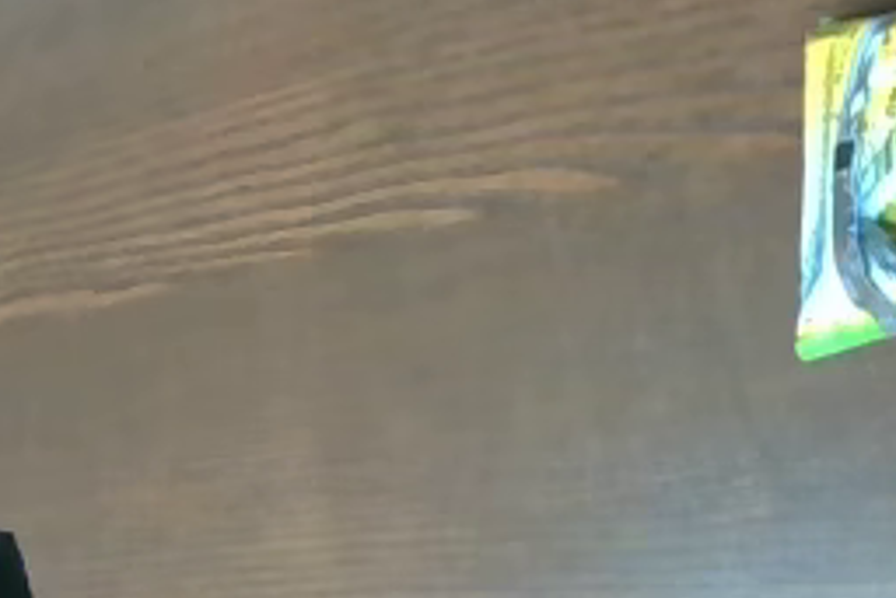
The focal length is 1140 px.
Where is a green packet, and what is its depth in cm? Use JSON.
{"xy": [866, 302], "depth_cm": 37.5}
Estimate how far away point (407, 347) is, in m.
0.468
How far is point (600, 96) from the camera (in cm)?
45.8
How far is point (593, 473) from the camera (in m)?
0.429
